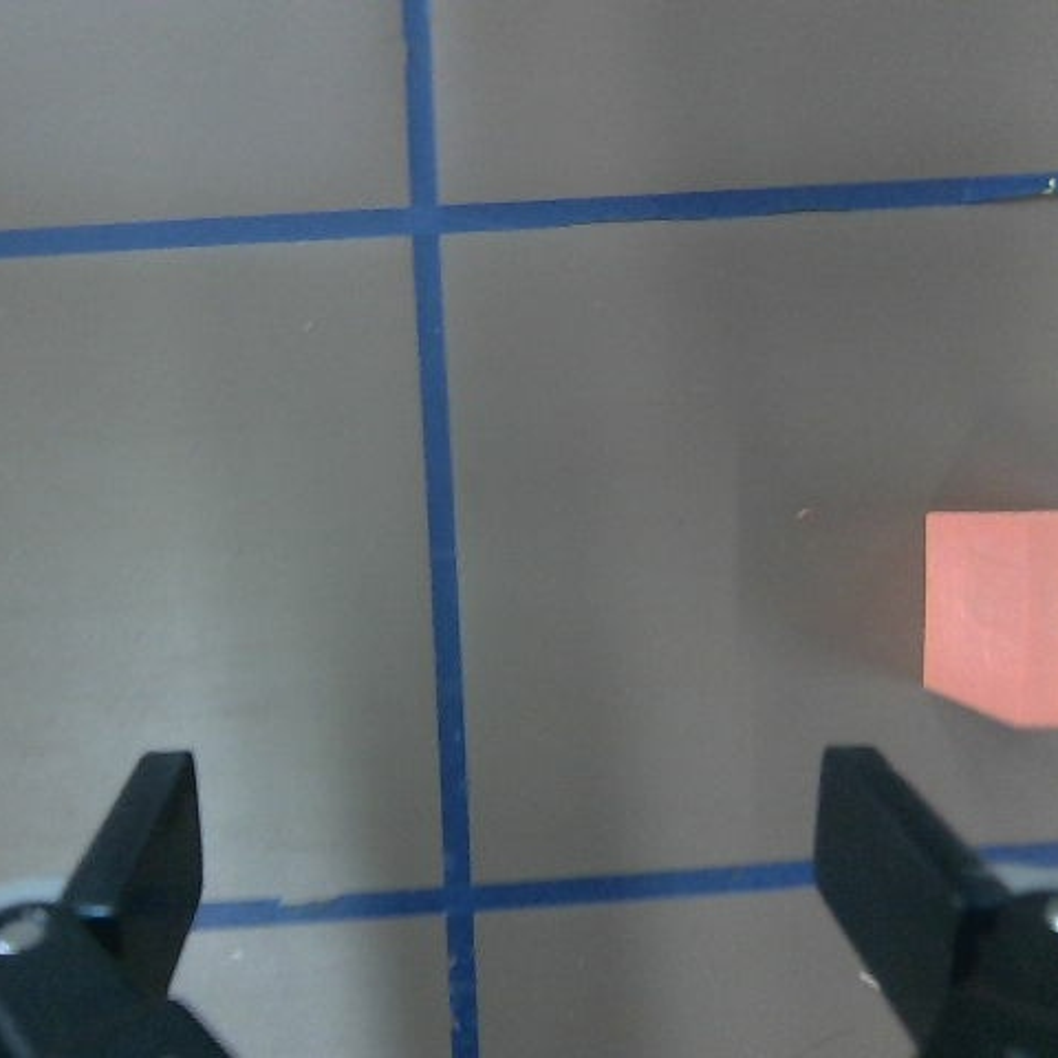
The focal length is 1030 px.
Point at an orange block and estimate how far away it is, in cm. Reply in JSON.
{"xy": [1023, 583], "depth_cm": 31.7}
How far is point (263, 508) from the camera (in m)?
0.367
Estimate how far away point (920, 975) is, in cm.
11.3
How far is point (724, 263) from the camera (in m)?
0.367
